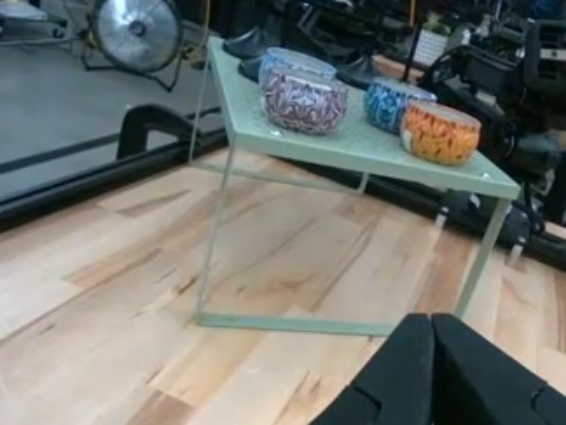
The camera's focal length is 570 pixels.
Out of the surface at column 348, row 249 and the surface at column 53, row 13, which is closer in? surface at column 348, row 249
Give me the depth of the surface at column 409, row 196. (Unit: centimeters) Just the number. 79.0
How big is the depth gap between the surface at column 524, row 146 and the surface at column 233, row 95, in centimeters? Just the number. 19.8
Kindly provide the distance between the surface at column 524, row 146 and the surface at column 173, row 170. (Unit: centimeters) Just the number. 42.1
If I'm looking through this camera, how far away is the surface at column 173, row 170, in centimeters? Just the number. 71.1
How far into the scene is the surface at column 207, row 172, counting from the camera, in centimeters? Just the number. 73.0
